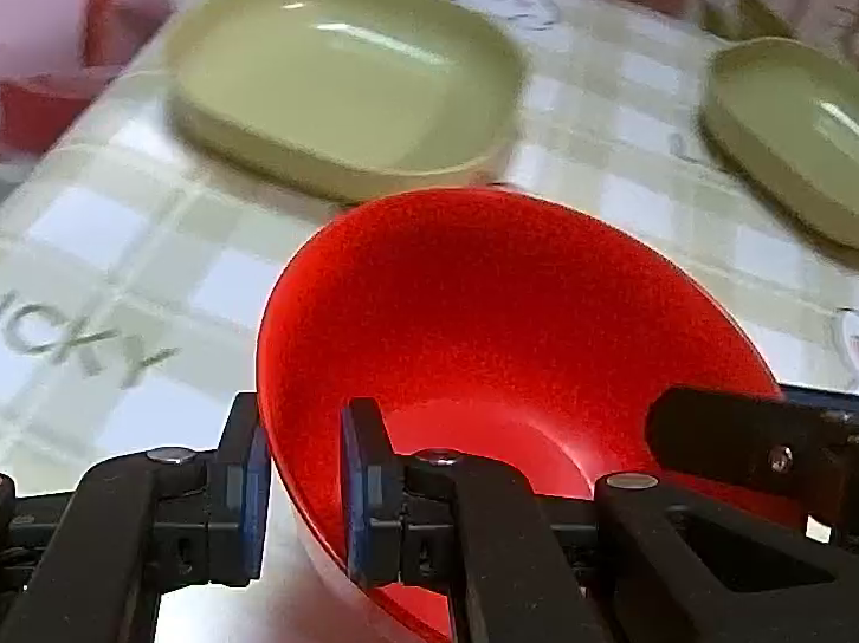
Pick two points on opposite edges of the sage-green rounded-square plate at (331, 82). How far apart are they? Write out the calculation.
Physical span: about 15.5 cm
Edge pixels: (170, 27), (511, 139)
Span in the image = sqrt((511 - 170)^2 + (139 - 27)^2) = 359 px
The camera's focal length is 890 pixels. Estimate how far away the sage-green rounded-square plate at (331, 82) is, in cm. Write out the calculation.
Depth = focal length * physical span / span in the image = 890 * 15.5 / 359 = 38.4 cm
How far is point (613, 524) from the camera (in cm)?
8.7
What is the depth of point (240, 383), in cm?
28.6
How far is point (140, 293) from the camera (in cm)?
30.7
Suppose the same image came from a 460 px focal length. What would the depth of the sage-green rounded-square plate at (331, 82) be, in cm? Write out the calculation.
Depth = focal length * physical span / span in the image = 460 * 15.5 / 359 = 19.9 cm
